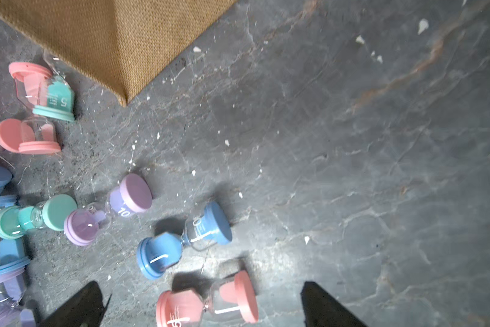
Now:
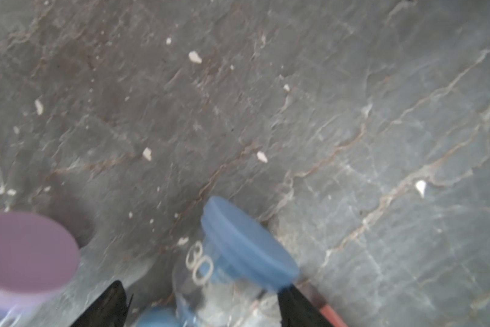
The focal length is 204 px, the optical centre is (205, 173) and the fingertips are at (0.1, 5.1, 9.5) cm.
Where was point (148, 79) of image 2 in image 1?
[205, 143]
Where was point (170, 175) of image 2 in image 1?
[200, 186]
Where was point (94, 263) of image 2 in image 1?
[155, 208]
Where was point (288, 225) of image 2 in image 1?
[241, 229]
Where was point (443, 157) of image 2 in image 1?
[320, 230]
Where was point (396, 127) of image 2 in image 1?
[303, 208]
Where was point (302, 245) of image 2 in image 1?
[244, 241]
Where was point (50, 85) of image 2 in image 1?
[166, 129]
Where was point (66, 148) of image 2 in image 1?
[162, 156]
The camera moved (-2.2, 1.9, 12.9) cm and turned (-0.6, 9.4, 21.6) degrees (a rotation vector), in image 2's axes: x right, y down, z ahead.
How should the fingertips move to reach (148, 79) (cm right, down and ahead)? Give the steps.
Same point in image 1: (205, 143)
Lens distortion: small
Without the rotation = (205, 143) rotated by (0.6, -9.4, -21.6) degrees = (160, 149)
Shift in y = 149 - 79 = 70 px
Pixels from centre = 149 - 173 = -24 px
Depth = (focal length · move down - pixels from centre · move ahead) / shift = (204 · 1.9 - (-24) · 12.9) / 70 = (387.6 - (-309.6)) / 70 = 697.2 / 70 = 10.0 cm
Right of the camera ≈ -2.8 cm
Down from the camera ≈ -4.3 cm
Offset = (right, down, depth) - fingertips = (-2.8, -4.3, 10.0) - (0.1, 5.1, 9.5) = (-2.9, -9.4, 0.5) cm
Would closing now pinch that exact spot? no
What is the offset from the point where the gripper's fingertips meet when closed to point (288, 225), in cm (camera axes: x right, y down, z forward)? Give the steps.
Same point in image 1: (241, 229)
Lens distortion: small
Without the rotation = (241, 229) rotated by (0.6, -9.4, -21.6) degrees = (225, 215)
Shift in x = 225 - 288 = -63 px
Pixels from centre = 225 - 205 = 20 px
Depth = (focal length · move right - pixels from centre · move ahead) / shift = (204 · (-2.2) - 20 · 12.9) / (-63) = (-448.8 - 258) / (-63) = -706.8 / (-63) = 11.2 cm
Right of the camera ≈ 4.5 cm
Down from the camera ≈ 2.6 cm
Offset = (right, down, depth) - fingertips = (4.5, 2.6, 11.2) - (0.1, 5.1, 9.5) = (4.4, -2.5, 1.7) cm
Would closing now pinch that exact spot? no
